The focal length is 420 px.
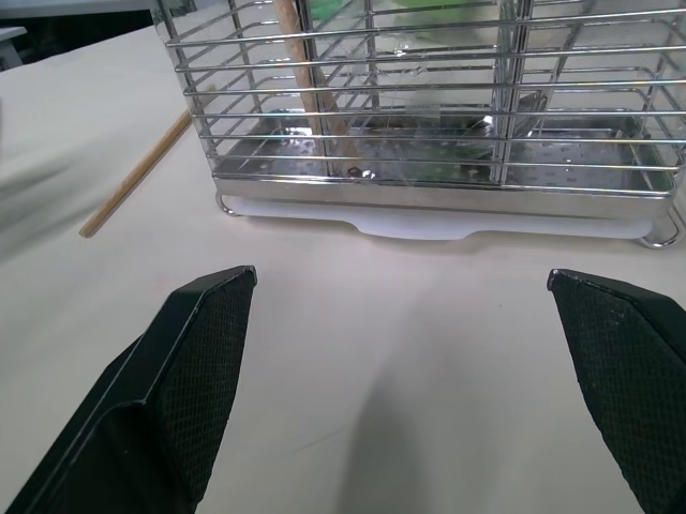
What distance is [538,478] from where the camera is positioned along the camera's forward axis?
0.108m

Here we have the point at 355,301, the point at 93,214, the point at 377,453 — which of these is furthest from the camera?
the point at 93,214

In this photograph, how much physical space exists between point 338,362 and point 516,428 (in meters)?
0.059

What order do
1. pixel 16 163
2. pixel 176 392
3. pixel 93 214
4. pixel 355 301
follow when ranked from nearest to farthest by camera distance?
1. pixel 176 392
2. pixel 355 301
3. pixel 93 214
4. pixel 16 163

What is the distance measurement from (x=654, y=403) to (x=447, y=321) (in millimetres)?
92

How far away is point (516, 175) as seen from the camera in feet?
0.597

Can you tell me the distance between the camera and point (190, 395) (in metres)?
0.066

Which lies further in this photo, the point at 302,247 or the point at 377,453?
the point at 302,247

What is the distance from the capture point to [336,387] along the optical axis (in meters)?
0.140

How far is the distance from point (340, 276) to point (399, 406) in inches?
2.63

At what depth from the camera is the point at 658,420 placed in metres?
0.064

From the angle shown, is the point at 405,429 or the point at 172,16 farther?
the point at 172,16

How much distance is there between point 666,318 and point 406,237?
0.131 meters

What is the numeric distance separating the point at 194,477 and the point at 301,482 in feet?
0.195

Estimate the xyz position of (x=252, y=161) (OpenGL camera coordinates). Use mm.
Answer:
(-43, 48, -209)

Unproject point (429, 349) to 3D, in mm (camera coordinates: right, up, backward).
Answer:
(32, -32, -148)

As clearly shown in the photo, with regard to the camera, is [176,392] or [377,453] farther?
[377,453]

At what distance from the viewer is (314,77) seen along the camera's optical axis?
0.574 ft

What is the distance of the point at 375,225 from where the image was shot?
0.202 m

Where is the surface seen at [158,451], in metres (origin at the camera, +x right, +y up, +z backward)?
(-0.026, -0.028, -0.060)

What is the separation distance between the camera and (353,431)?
12.8 centimetres

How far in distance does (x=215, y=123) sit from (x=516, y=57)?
13.4 centimetres

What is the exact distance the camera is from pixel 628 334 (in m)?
0.072
